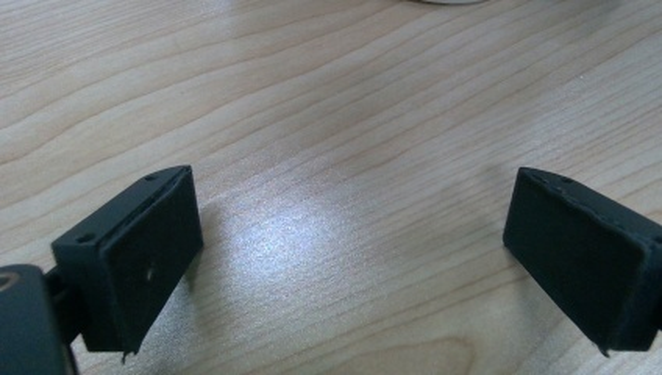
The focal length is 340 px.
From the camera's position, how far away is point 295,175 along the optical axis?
110 mm

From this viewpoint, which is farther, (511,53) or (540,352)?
(511,53)

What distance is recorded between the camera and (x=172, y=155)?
0.112 metres

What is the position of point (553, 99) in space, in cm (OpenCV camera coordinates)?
(8.1, -3.2, 12.3)

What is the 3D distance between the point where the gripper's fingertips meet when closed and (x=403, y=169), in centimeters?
1.6

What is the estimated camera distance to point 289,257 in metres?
0.100

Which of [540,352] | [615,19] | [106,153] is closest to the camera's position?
[540,352]

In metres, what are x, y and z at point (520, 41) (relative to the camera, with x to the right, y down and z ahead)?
(0.075, -0.058, 0.134)

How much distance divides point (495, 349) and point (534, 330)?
0.041 feet

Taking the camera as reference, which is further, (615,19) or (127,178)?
(615,19)

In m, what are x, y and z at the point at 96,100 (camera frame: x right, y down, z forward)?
(-0.084, -0.031, 0.120)

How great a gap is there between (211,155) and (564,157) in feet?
0.388

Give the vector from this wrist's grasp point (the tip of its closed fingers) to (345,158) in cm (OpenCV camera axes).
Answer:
(-0.5, -1.2, 0.1)

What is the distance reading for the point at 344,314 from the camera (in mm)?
93

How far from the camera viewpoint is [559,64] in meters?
0.129

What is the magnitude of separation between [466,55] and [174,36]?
4.50 inches

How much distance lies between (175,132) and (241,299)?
61 millimetres

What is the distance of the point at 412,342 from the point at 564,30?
136 millimetres

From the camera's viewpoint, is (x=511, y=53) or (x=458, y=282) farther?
(x=511, y=53)

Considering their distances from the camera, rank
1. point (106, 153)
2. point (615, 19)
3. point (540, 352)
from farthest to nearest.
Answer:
point (615, 19) > point (106, 153) > point (540, 352)

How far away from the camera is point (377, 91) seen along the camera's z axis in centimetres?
12.3

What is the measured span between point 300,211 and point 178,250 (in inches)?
1.48

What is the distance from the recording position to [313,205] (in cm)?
10.6

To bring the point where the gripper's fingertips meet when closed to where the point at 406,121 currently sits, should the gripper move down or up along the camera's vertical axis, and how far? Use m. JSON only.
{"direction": "up", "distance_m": 0.025}

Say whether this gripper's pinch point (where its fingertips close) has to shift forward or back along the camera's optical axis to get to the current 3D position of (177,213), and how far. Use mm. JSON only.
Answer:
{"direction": "back", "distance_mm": 33}

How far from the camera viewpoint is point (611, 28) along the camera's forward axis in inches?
5.39

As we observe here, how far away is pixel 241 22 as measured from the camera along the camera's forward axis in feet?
0.445
